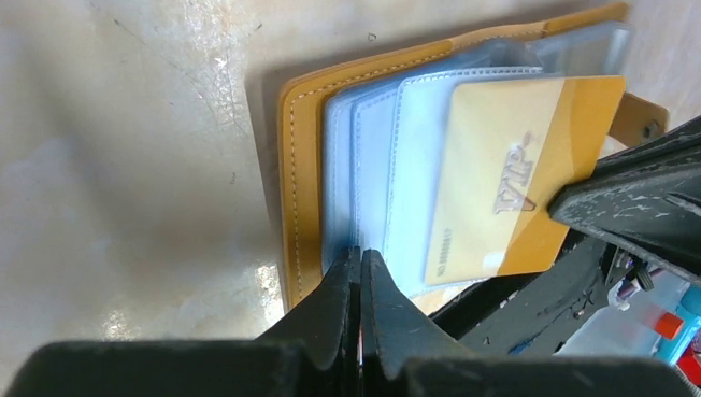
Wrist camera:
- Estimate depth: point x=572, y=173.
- 15.7 centimetres
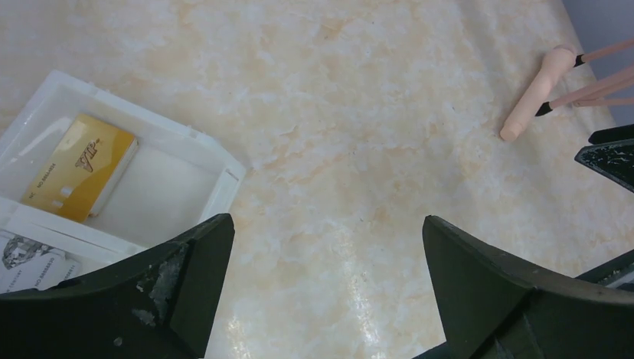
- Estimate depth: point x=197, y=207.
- 36.2 centimetres
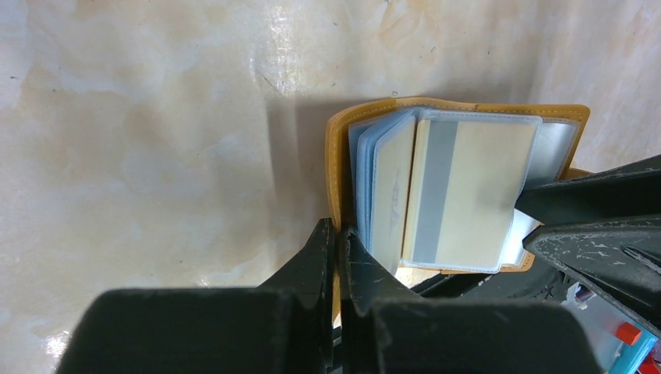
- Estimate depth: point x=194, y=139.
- 12.1 centimetres
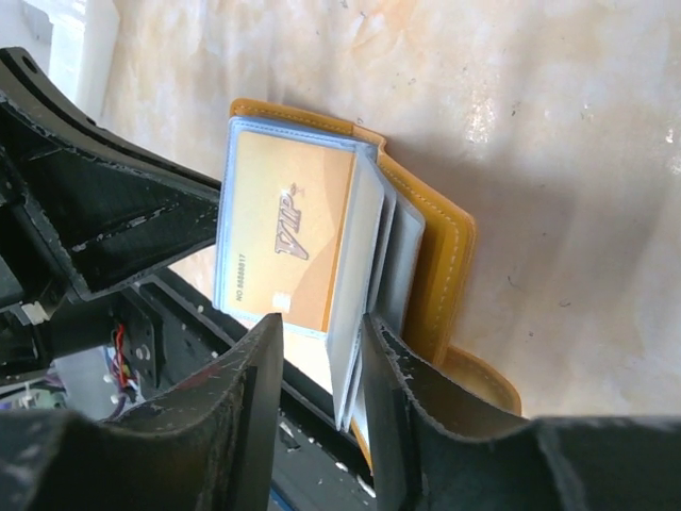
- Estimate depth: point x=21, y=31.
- 39.5 centimetres
